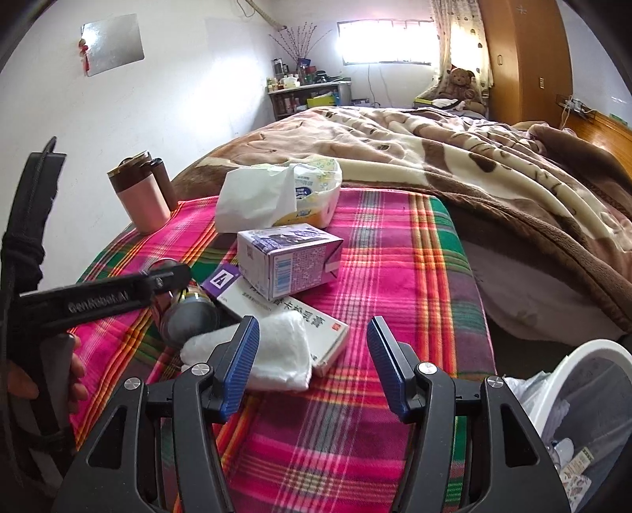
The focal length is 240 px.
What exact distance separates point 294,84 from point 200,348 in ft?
7.950

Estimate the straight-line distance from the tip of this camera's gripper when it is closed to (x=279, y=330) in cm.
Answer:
1.8

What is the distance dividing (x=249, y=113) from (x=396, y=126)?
1.466 meters

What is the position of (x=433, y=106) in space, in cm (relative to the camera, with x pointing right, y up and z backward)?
(105.8, 133.0, -156.7)

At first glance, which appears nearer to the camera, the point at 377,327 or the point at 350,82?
the point at 377,327

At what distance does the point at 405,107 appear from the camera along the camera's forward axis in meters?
1.925

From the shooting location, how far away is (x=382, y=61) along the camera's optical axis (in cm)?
169.8

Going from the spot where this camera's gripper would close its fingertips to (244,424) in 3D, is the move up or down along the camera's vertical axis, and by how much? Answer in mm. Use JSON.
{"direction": "down", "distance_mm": 69}

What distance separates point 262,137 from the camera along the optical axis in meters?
0.771

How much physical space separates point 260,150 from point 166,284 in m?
0.631

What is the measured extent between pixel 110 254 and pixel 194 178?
334 millimetres

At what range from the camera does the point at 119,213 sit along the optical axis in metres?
0.977

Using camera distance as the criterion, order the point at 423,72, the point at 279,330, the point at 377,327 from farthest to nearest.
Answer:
1. the point at 423,72
2. the point at 279,330
3. the point at 377,327

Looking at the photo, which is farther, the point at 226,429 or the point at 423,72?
the point at 423,72

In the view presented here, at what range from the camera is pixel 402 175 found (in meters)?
0.437

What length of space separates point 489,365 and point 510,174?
1.608 ft

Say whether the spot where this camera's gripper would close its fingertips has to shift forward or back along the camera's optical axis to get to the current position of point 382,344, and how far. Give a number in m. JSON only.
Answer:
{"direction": "back", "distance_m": 0.033}

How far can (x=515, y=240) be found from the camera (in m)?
0.278

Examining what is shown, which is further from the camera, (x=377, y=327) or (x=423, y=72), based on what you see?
(x=423, y=72)

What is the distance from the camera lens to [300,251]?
6.72 inches

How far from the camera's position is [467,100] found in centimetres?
145.3

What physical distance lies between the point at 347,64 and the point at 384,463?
8.972 ft

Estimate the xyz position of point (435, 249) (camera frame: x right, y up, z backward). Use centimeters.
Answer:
(12.4, 1.3, -21.8)

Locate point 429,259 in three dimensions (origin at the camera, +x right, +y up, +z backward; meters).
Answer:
(0.112, 0.003, -0.211)

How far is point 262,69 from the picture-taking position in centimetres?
174.1

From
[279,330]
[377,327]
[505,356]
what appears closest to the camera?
[377,327]

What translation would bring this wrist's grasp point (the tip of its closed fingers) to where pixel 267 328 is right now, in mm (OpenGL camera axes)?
(-26, -1, -7)
